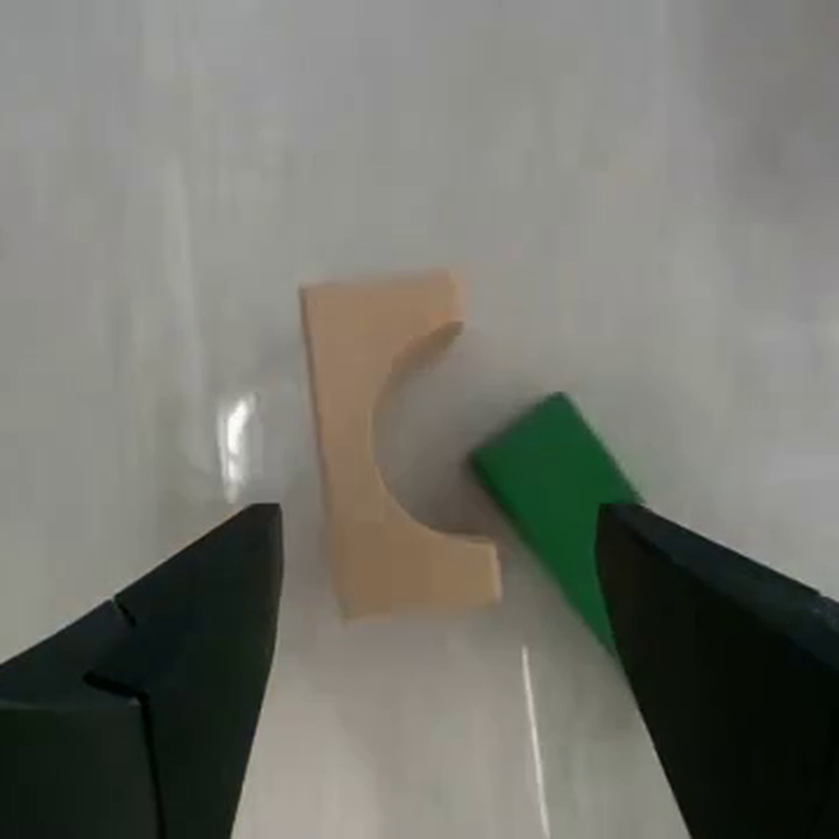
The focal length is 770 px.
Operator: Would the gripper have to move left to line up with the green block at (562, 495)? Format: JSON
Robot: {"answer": false}
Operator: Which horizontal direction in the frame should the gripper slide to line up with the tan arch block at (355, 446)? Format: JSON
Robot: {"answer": "left"}
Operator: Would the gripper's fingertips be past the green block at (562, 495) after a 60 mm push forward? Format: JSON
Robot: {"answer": true}
